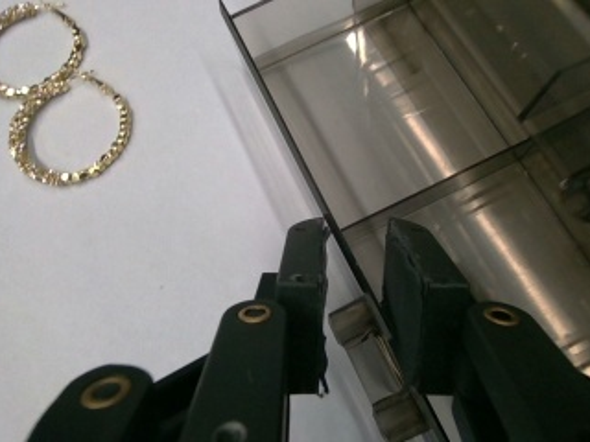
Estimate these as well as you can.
What's the distance from my viewpoint to point (441, 325)? I need it in m. Round it. Number only.
0.07
Tell me how far into the scene point (28, 417) sits, measured from the camera. I need it in m. Round it. Number only.
0.12
Taking point (507, 328) as the reference, how far behind it is point (203, 107) in depth? I need it in m. Round it. Number only.
0.09
closest to cam between point (460, 131) and point (474, 41)?
point (474, 41)
Please give distance of point (441, 325) from point (474, 41). I need it in m. Round it. Number only.
0.07
How far is point (65, 345) from where the picture was taken? I need it in m. Round it. Number only.
0.13
